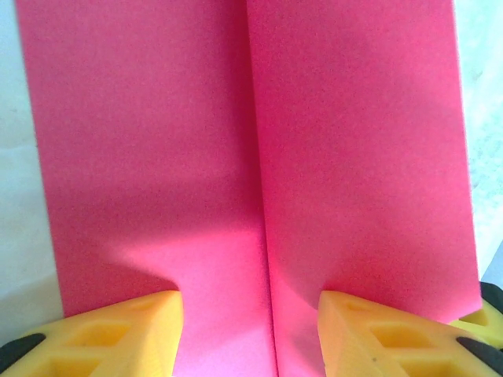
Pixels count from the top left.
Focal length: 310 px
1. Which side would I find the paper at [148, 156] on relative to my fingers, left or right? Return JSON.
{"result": "left"}
